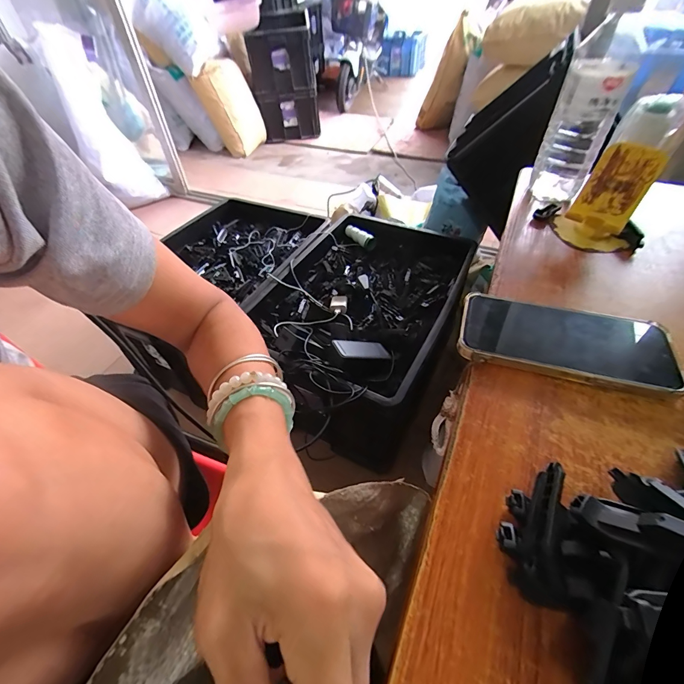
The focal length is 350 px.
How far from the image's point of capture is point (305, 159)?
224.9 cm

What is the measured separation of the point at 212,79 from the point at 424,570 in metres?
2.707

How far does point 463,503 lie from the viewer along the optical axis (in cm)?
22.6

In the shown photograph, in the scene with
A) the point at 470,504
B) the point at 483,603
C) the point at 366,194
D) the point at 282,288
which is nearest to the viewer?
the point at 483,603

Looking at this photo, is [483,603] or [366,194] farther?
[366,194]

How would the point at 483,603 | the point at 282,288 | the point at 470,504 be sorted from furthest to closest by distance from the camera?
the point at 282,288
the point at 470,504
the point at 483,603

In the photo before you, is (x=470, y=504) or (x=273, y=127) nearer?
(x=470, y=504)

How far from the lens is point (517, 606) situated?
189 mm

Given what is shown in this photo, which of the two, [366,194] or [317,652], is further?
[366,194]

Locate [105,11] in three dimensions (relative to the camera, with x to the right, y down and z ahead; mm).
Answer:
(-1236, -1726, 1809)

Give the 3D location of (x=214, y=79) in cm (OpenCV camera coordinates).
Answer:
(-77.4, -159.8, 210.8)

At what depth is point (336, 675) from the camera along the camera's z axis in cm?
10.7

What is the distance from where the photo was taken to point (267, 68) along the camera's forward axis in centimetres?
219.1

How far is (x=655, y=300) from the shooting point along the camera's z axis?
352 millimetres

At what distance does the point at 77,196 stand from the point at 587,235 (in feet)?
1.701

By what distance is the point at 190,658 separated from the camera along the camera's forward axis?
21.4cm

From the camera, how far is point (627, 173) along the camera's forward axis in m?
0.390

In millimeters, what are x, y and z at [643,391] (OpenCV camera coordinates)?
(241, 40, 277)

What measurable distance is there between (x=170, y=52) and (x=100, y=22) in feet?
1.243

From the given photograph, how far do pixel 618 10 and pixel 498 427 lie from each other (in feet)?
1.561

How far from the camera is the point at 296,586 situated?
117 millimetres

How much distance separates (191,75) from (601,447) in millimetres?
2720

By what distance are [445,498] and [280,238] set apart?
0.985 meters
